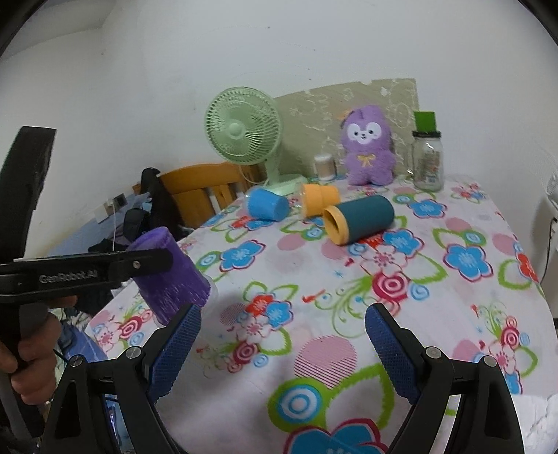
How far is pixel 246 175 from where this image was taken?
801 mm

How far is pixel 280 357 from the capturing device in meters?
0.197

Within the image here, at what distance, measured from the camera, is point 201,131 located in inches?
33.23

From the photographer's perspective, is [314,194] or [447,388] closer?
[447,388]

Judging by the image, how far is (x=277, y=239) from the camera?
0.414 m

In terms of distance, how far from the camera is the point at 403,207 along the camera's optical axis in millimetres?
406

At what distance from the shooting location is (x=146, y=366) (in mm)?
60

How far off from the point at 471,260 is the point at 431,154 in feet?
0.919

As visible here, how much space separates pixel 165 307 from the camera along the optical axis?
16.4 cm

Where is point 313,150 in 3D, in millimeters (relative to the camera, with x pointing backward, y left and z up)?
(-687, -108, 246)

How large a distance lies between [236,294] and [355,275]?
164 millimetres

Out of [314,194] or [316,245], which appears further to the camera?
[314,194]

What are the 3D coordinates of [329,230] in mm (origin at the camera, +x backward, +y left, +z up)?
(-378, -86, -6)

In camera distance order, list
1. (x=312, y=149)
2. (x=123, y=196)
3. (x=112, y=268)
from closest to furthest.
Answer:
1. (x=112, y=268)
2. (x=312, y=149)
3. (x=123, y=196)

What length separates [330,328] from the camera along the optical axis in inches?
8.48

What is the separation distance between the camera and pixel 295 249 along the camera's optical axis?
1.212 ft

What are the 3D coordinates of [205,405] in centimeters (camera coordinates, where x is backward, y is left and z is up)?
(-15.8, 7.3, -16.9)

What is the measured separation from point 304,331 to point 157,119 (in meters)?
1.142

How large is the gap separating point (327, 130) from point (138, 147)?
1.085 meters

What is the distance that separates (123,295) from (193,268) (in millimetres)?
313

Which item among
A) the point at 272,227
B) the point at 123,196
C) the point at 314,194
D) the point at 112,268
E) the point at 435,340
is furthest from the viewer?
the point at 123,196

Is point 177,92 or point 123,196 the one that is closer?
point 177,92

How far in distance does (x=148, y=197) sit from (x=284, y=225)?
3.037ft
